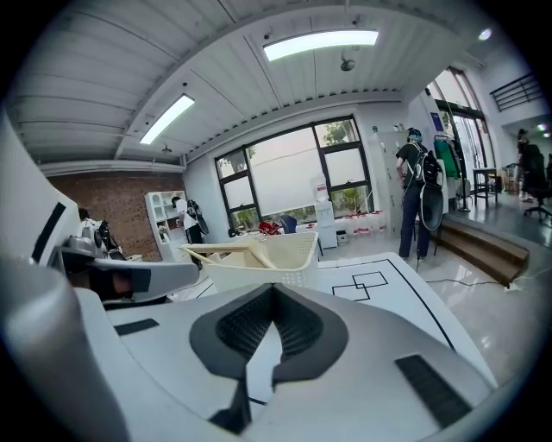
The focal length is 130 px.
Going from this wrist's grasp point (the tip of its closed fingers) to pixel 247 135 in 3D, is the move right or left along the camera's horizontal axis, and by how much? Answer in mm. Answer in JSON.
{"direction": "left", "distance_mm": 596}

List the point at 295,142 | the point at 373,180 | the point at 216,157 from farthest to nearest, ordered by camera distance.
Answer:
the point at 216,157, the point at 295,142, the point at 373,180

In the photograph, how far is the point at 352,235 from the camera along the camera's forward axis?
2.286 meters

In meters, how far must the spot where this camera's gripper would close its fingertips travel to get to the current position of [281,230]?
2.269

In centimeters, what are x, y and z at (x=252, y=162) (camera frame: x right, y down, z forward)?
(-54.7, -139.9, 306.8)

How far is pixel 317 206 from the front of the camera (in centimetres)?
222.5

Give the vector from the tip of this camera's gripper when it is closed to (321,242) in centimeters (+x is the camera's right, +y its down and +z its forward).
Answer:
(87.3, 37.1, 221.4)

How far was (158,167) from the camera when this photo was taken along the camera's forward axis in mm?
2429

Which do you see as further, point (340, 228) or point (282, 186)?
point (282, 186)

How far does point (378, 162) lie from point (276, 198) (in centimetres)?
223.2

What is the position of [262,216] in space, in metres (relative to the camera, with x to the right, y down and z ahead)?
(-0.296, -0.075, 3.270)

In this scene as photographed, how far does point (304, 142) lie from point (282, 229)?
1978 millimetres

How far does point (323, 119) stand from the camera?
2.372 meters

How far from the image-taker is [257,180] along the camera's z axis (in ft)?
10.257

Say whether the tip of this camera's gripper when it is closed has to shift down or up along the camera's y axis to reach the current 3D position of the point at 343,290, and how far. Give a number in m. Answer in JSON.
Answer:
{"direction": "down", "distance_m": 0.150}

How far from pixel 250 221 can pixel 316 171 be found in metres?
2.032

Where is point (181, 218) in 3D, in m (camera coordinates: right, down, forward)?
(-2.027, -0.008, 2.511)

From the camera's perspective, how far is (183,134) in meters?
2.196

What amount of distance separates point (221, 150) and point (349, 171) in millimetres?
3114

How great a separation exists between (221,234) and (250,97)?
3.188 meters

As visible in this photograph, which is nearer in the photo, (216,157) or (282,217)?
(282,217)

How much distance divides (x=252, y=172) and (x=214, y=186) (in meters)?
1.068

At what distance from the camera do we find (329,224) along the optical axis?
7.293 feet

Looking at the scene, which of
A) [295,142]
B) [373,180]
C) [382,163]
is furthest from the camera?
[295,142]

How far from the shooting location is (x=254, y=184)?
10.383ft

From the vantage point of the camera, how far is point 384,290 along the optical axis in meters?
0.264

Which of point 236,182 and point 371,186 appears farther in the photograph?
point 236,182
